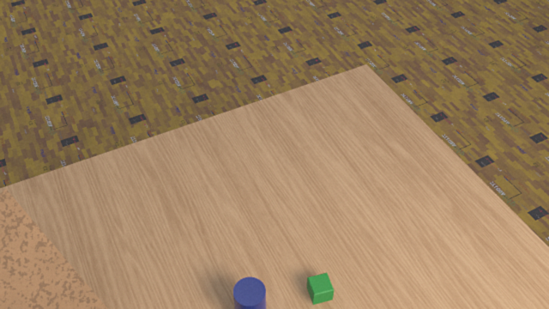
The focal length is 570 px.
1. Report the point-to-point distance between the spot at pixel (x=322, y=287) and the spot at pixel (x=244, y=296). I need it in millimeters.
87mm
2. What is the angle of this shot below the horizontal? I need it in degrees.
47 degrees
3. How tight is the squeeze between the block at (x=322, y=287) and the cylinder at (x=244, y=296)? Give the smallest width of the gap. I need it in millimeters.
50mm
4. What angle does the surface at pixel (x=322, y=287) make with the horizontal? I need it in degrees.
1 degree
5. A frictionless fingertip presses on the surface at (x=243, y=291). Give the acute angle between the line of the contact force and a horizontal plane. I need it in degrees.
90 degrees
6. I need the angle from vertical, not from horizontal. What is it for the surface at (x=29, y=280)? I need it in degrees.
30 degrees
